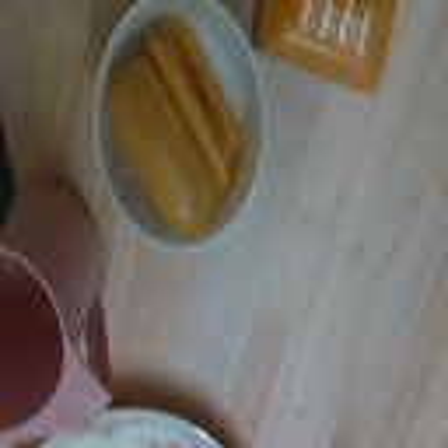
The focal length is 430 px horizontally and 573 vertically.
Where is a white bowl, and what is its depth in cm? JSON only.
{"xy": [232, 61], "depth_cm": 32.3}
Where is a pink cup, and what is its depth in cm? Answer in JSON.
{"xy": [50, 274], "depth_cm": 27.3}
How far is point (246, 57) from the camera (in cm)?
31.3
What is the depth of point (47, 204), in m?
0.32
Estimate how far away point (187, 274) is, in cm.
34.8
